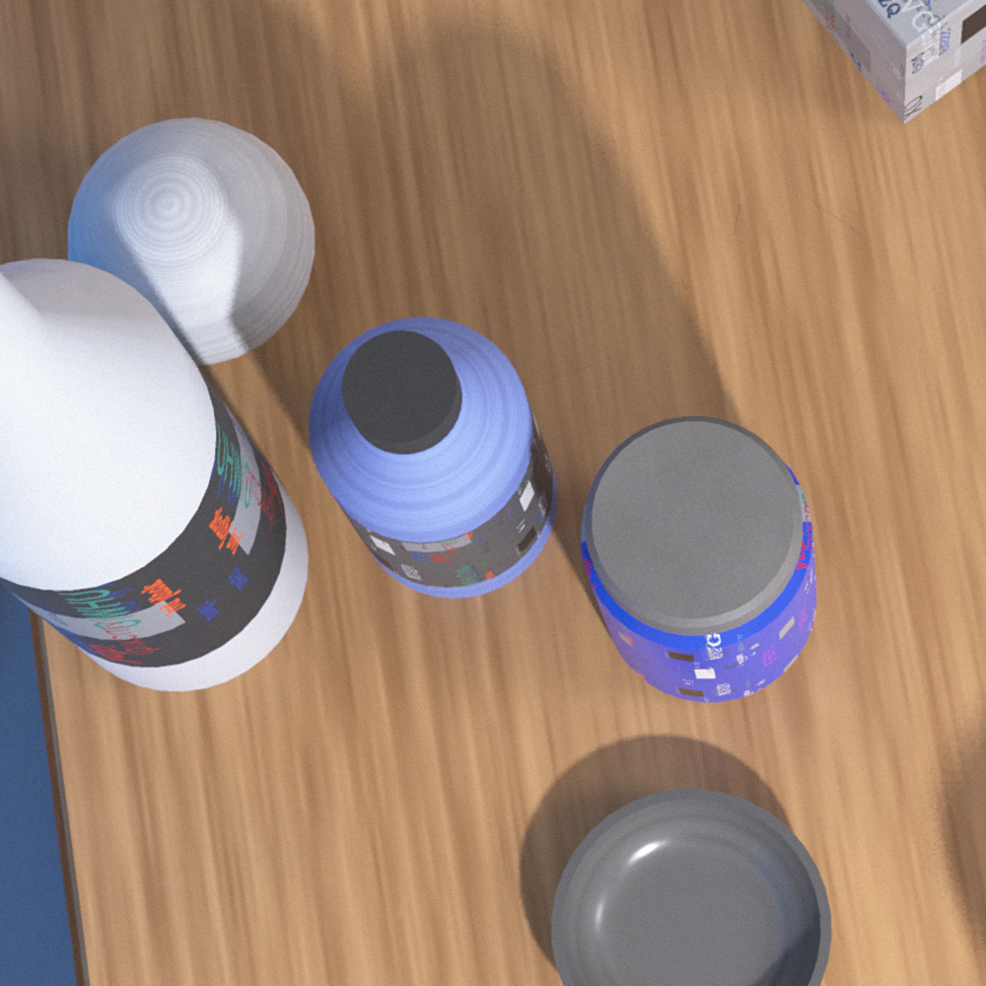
Query: Say whether the ball at pixel 199,232 is located less than 90 inches from the camera that shot this.
Result: Yep
Query: Please determine how far apart the bottle at pixel 435,456 and the surface at 7,688 are. Use inches.
Result: 32.2 inches
Query: The jar at pixel 701,558: less than 20 inches from camera?
Result: Nope
Query: What's the length of the vector from the jar at pixel 701,558 to the bowl at pixel 691,898? Use inches.
Result: 5.1 inches
Query: Please tell me the depth of the bowl at pixel 691,898 as seen from the camera. Use inches.
Result: 38.7 inches
Query: the depth at the surface at 7,688? Use inches.
Result: 66.5 inches
Query: How far do you reckon the ball at pixel 199,232 is from the surface at 12,508? Use inches.
Result: 6.9 inches
